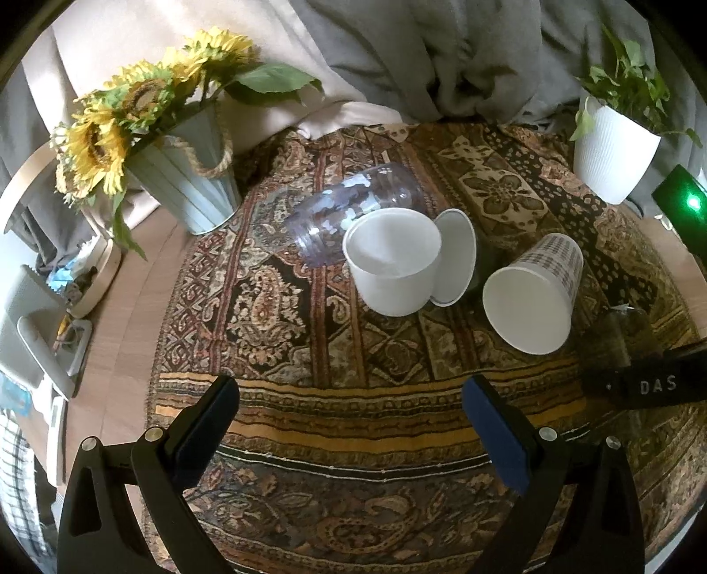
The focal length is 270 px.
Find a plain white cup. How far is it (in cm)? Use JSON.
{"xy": [393, 246], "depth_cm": 18.2}
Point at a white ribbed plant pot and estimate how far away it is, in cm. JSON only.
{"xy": [199, 202], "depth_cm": 30.0}
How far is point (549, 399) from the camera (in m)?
0.16
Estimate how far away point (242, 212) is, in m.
0.35
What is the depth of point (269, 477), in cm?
16.7
